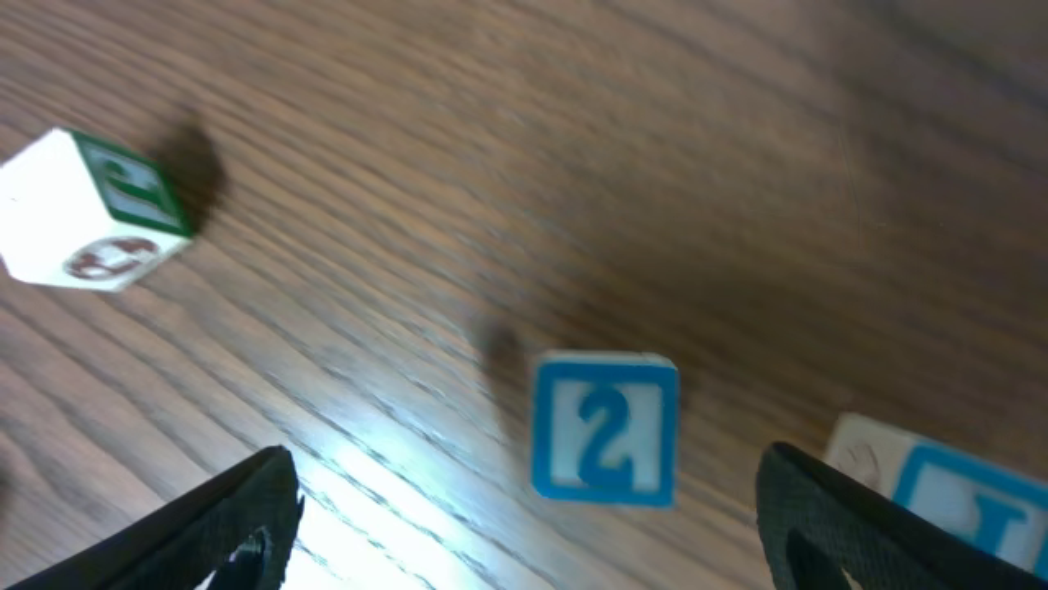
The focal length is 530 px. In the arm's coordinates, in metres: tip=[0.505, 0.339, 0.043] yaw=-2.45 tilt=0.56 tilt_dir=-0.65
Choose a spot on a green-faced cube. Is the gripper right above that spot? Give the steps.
Green-faced cube: pixel (99, 210)
Where the gripper would land: (531, 465)
Offset right in the image ≈ -0.111 m
Offset up in the image ≈ 0.060 m
Image right, in the arm's axes = (cos(yaw), sin(yaw)) = (cos(-2.45), sin(-2.45)) = (-0.770, -0.638)
Image up, in the arm's axes = (-sin(yaw), cos(yaw)) = (0.638, -0.770)
Move = offset right * image right + offset up * image up = -0.111 * (-0.770, -0.638) + 0.060 * (0.638, -0.770) = (0.124, 0.025) m
Target = tip + move = (0.505, 0.339) + (0.124, 0.025) = (0.629, 0.364) m
Distance to move = sqrt(0.124^2 + 0.025^2) = 0.126 m
Lined up (within 0.02 m)? 0.126 >= 0.02, so no
